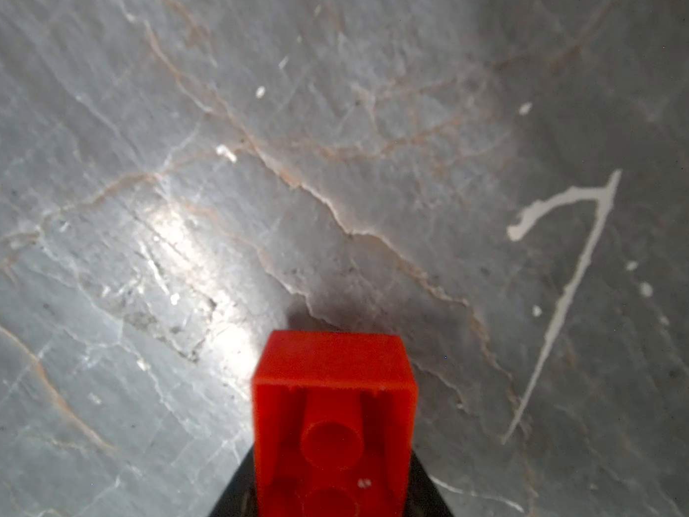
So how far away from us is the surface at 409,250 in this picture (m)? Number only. 0.079
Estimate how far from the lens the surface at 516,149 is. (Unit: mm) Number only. 73
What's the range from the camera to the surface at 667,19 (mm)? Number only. 67
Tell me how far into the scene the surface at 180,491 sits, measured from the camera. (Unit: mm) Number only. 100
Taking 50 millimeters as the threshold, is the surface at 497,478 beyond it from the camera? yes
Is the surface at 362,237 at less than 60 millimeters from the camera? no
